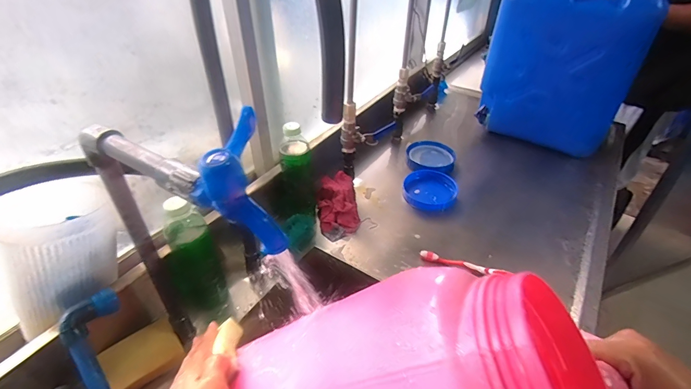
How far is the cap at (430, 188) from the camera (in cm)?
85.4
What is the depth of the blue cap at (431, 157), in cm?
96.0
